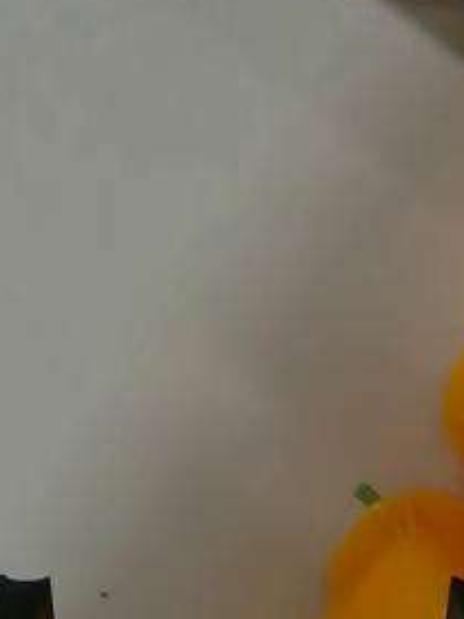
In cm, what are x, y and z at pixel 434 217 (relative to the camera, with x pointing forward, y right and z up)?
(24.0, 5.6, 2.6)

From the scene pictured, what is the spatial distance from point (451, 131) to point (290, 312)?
6.7 cm

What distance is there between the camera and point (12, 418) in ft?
0.809

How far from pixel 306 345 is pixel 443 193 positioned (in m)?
0.057

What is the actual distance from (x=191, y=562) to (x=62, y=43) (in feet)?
0.484

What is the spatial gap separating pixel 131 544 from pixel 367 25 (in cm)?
15.9

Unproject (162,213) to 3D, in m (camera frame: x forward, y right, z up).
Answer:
(0.234, -0.019, 0.026)

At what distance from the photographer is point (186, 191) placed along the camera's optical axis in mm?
233

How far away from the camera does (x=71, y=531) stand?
25.6 cm

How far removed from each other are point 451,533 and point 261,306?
8.5 cm

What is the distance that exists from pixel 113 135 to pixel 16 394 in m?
0.075

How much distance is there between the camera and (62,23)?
220 millimetres

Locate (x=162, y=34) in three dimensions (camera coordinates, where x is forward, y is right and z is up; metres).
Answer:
(0.222, -0.018, 0.072)

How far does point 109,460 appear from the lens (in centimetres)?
25.1

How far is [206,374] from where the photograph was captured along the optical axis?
0.246 meters

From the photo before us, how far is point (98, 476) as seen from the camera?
0.252m

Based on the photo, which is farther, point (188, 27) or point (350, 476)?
point (350, 476)

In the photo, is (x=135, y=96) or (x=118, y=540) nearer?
(x=135, y=96)

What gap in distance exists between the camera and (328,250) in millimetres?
239

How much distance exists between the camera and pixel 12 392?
24.4 cm
